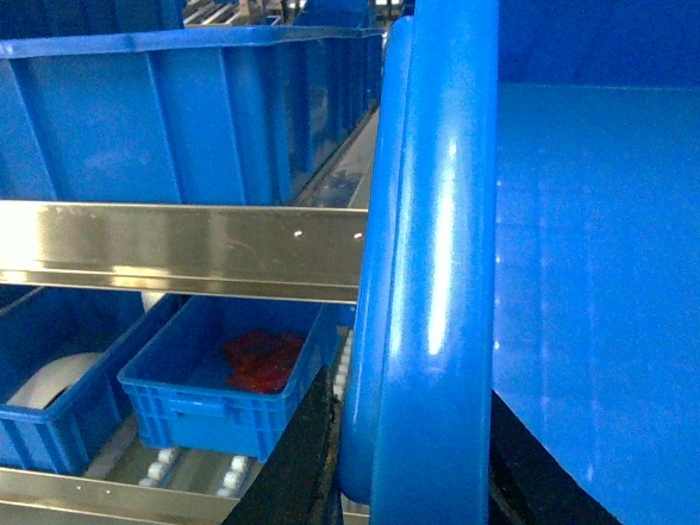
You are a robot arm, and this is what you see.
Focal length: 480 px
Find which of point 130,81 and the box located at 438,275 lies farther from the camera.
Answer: point 130,81
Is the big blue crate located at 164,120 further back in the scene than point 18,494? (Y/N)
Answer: N
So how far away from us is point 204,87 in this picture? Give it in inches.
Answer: 16.1 in
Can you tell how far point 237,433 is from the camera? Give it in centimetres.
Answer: 83.2 cm
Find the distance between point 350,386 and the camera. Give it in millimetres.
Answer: 82 mm
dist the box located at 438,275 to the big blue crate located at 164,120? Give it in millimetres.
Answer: 412 mm
